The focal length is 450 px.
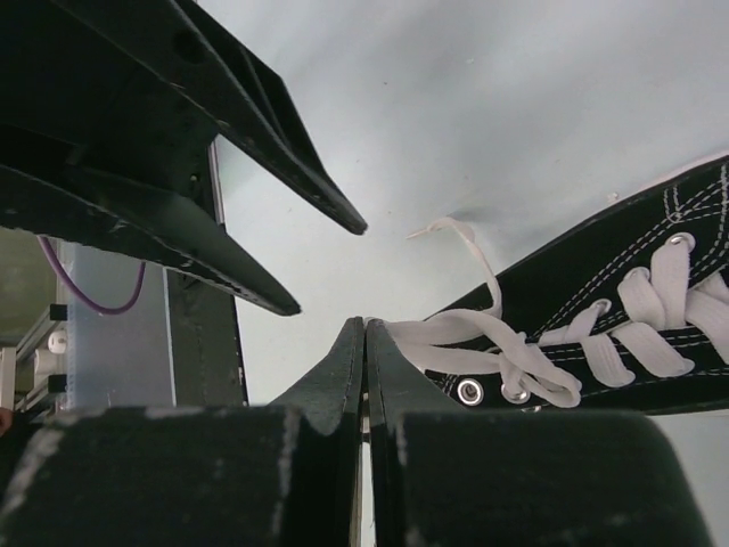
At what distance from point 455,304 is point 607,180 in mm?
91

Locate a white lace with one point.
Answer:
[456,333]

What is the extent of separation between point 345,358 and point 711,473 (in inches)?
6.29

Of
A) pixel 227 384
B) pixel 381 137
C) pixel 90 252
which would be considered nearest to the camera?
pixel 381 137

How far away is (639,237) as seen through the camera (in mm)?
162

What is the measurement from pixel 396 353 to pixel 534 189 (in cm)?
15.5

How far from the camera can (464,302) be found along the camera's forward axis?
0.710ft

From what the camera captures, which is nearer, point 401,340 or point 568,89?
point 401,340

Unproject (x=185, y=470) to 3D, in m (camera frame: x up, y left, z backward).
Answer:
(-0.014, 0.013, -0.032)

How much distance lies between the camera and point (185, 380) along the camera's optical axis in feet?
1.468

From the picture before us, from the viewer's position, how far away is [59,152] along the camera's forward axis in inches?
5.78

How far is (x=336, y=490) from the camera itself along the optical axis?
0.057m

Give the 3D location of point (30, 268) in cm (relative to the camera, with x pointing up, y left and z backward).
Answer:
(4.3, 185.1, -240.2)

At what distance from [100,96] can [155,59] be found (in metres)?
0.035

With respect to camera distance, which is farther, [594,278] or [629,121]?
[629,121]

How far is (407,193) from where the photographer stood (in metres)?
0.286

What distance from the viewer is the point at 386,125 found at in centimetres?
30.4

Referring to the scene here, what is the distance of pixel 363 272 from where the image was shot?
0.998 ft
